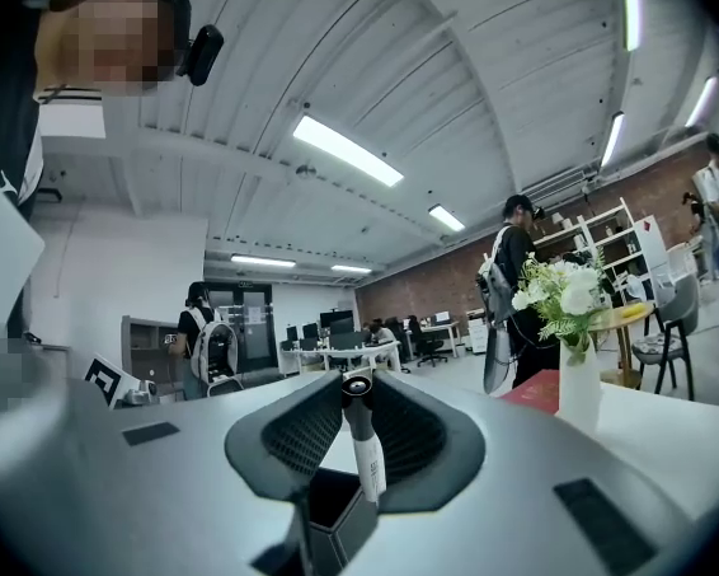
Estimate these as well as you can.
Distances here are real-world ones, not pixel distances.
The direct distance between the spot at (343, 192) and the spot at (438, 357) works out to 11.9 feet.
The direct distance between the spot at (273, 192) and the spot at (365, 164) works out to 4.4 feet.
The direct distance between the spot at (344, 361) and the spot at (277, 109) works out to 12.5 feet.
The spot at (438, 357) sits 12.5 feet from the camera.
